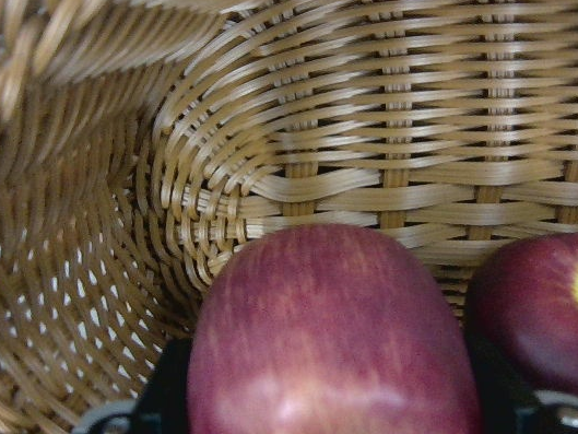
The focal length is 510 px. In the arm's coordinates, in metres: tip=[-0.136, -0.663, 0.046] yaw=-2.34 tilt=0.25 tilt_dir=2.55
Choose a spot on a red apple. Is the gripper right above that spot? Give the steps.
Red apple: pixel (329, 332)
Going straight down, the gripper lands at: (313, 290)
Offset right in the picture ≈ -0.003 m
Offset up in the picture ≈ 0.035 m, ignoring height (the point only appears below the landing spot because of the viewpoint)
Picture right, in the arm's axes = (cos(yaw), sin(yaw)) = (cos(-2.34), sin(-2.34)) = (-0.696, -0.718)
Picture up, in the arm's axes = (-sin(yaw), cos(yaw)) = (0.718, -0.696)
Move = offset right × picture right + offset up × picture up = -0.003 × (-0.696, -0.718) + 0.035 × (0.718, -0.696) = (0.027, -0.022) m
Target = tip + move = (-0.136, -0.663) + (0.027, -0.022) = (-0.109, -0.685) m
Distance to move = √(0.027² + (-0.022)²) = 0.035 m
Lined up (within 0.02 m)? 0.035 ≥ 0.02, so no
